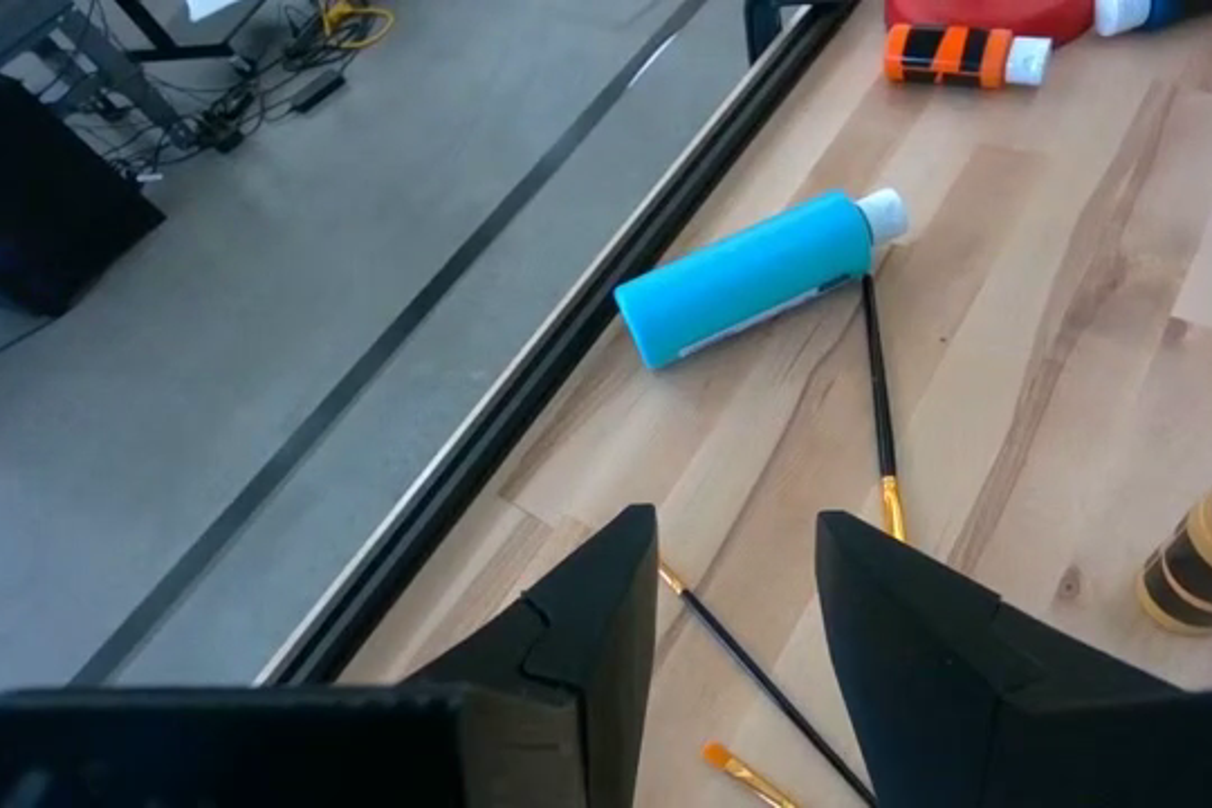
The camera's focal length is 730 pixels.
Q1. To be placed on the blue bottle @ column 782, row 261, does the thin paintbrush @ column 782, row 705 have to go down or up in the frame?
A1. up

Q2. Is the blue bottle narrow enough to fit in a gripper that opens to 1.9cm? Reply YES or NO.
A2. NO

